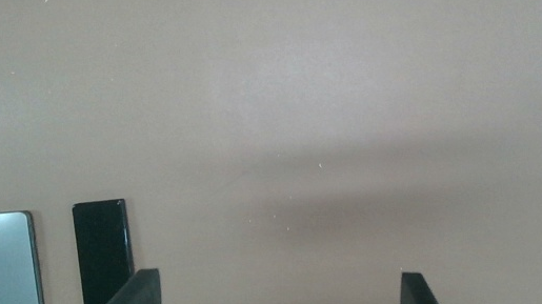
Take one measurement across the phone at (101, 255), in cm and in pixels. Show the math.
True span ≈ 7.6 cm
Endpoints: (78, 259), (131, 252)
Span in pixels = √((131 − 78)² + (259 − 252)²) = 53 px
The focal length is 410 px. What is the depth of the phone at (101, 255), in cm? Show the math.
Depth = focal length × true span ÷ span in pixels = 410 × 7.6 ÷ 53 = 58.8 cm
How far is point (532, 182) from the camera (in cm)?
54.5
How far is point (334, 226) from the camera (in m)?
0.555
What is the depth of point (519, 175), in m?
0.545
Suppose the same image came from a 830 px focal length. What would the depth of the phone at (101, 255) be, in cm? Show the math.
Depth = focal length × true span ÷ span in pixels = 830 × 7.6 ÷ 53 = 119.0 cm
